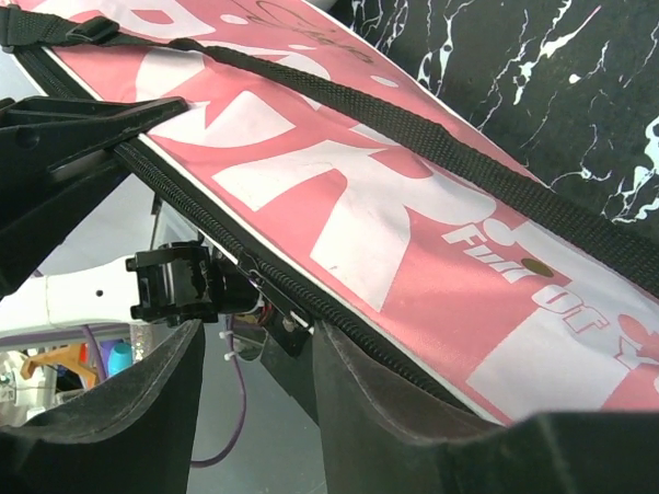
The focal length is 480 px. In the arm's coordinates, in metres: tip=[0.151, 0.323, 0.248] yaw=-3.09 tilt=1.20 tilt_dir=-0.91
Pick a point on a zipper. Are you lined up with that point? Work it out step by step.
Zipper: pixel (277, 278)
Where the gripper would land if lowered vertically: (580, 304)
Error right in the picture ≈ -0.006 m
Error up in the picture ≈ 0.016 m
Picture right, in the arm's axes = (cos(yaw), sin(yaw)) = (cos(-3.09), sin(-3.09)) = (-0.999, -0.052)
Picture up, in the arm's axes = (-sin(yaw), cos(yaw)) = (0.052, -0.999)
Move = error right × picture right + error up × picture up = -0.006 × (-0.999, -0.052) + 0.016 × (0.052, -0.999) = (0.007, -0.016) m
New position = tip + move = (0.151, 0.323) + (0.007, -0.016) = (0.158, 0.307) m
Length of the move = √(0.007² + (-0.016)²) = 0.017 m
Lined up (within 0.02 m)? 0.017 < 0.02, so yes
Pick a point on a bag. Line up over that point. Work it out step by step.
Bag: pixel (367, 208)
Where the gripper would land if lowered vertically: (580, 304)
Error right in the picture ≈ 0.001 m
Error up in the picture ≈ 0.043 m
Picture right, in the arm's axes = (cos(yaw), sin(yaw)) = (cos(-3.09), sin(-3.09)) = (-0.999, -0.052)
Picture up, in the arm's axes = (-sin(yaw), cos(yaw)) = (0.052, -0.999)
Move = error right × picture right + error up × picture up = 0.001 × (-0.999, -0.052) + 0.043 × (0.052, -0.999) = (0.001, -0.043) m
New position = tip + move = (0.151, 0.323) + (0.001, -0.043) = (0.152, 0.280) m
Length of the move = √(0.001² + (-0.043)²) = 0.043 m
Lined up before moving (within 0.02 m)? 0.043 ≥ 0.02, so no
